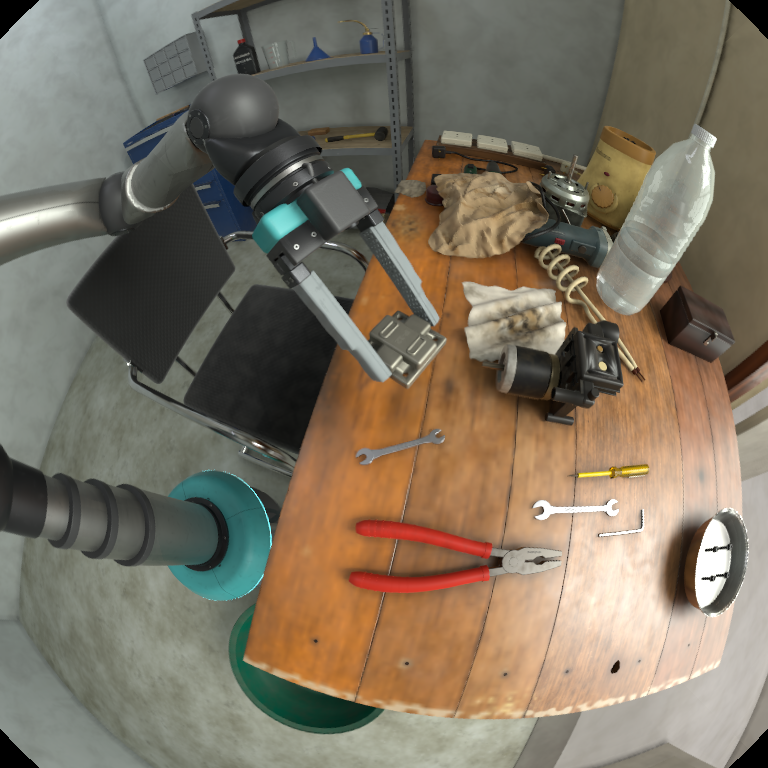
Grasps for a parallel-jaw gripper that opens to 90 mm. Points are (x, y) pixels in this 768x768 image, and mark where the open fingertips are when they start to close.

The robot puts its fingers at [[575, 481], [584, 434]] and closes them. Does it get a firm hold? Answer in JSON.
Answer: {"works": false, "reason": "off_balance"}

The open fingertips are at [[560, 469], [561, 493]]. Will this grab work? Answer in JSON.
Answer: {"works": false, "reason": "misses"}

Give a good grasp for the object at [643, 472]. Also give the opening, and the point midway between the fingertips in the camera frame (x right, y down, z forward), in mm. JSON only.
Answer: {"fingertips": [[620, 495], [626, 449]], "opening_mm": 61, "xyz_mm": [293, 108, 291]}

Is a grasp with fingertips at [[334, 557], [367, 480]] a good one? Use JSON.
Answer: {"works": false, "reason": "slips"}

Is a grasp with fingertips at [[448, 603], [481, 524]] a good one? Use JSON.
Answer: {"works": true}

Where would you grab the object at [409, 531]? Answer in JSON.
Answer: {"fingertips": [[456, 596], [464, 526]]}

